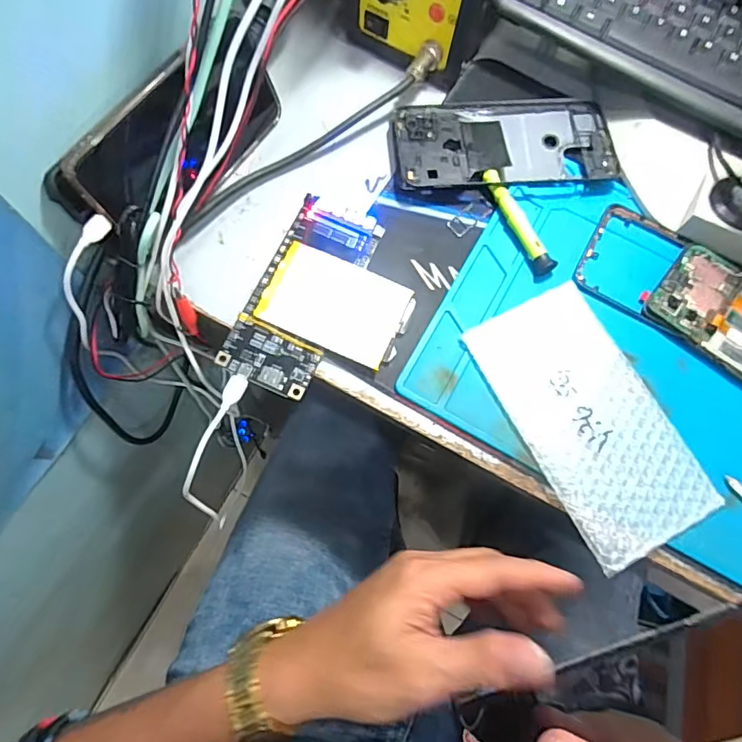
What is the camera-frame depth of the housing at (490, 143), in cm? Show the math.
Opposite edges: (388, 150), (611, 139)
Physical size parallel to the image plane ~ 16.9 cm
Apparent size = sqrt((611 - 388)**2 + (150 - 139)**2) = 223 px
Focal length ~ 500 px
Depth = focal length * physical size / apparent size = 500 * 16.9 / 223 = 37.9 cm
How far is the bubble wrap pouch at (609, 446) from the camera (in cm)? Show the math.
Opposite edges: (518, 305), (667, 542)
Physical size parallel to the image plane ~ 18.1 cm
Apparent size = sqrt((667 - 518)**2 + (542 - 305)**2) = 280 px
Depth = focal length * physical size / apparent size = 500 * 18.1 / 280 = 32.3 cm
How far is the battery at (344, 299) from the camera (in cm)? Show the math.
Opposite edges: (274, 274), (404, 331)
Physical size parallel to the image plane ~ 9.6 cm
Apparent size = sqrt((404 - 274)**2 + (331 - 274)**2) = 142 px
Depth = focal length * physical size / apparent size = 500 * 9.6 / 142 = 33.8 cm
